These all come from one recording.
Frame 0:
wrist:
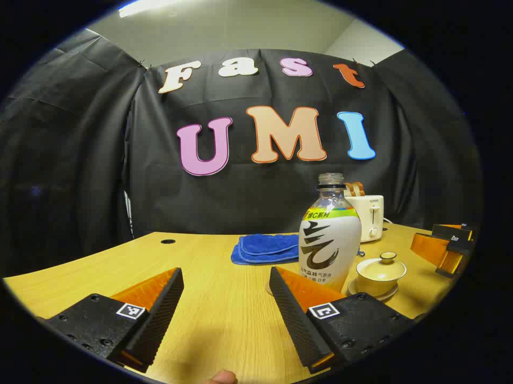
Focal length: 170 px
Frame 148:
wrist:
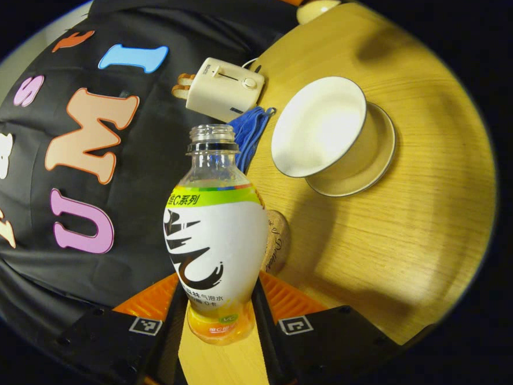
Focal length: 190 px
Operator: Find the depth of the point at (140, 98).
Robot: 48.4 centimetres
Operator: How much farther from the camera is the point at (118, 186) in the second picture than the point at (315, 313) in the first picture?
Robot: 43.2 centimetres
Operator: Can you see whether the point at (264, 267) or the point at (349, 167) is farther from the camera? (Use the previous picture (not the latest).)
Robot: the point at (349, 167)
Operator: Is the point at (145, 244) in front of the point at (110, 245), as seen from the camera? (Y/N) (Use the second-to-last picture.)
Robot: Y
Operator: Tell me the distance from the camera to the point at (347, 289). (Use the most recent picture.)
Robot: 9.9 centimetres
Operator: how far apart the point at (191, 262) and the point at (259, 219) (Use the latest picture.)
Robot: 4.0 centimetres
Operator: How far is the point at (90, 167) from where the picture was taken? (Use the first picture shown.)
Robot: 53.2 centimetres
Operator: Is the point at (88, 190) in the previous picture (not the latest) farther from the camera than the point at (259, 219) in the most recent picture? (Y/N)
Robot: Y
